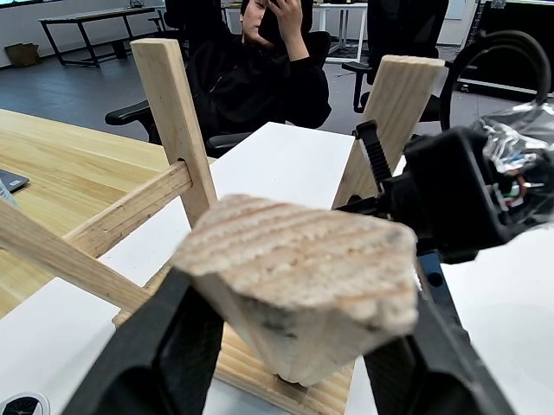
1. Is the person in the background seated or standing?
The person is seated.
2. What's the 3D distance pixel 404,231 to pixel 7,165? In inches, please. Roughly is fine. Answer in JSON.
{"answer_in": 31}
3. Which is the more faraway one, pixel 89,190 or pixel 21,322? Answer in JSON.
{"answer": "pixel 89,190"}
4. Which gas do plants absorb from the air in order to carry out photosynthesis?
Carbon dioxide
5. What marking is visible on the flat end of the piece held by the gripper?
Wood grain lines
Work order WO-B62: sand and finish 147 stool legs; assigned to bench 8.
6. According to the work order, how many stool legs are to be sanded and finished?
147 stool legs
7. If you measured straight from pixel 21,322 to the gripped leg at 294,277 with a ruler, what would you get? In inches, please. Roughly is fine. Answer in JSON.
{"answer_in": 15}
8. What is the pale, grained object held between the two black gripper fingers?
It is a piece of wood.
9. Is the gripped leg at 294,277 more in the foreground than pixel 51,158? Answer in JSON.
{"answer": true}
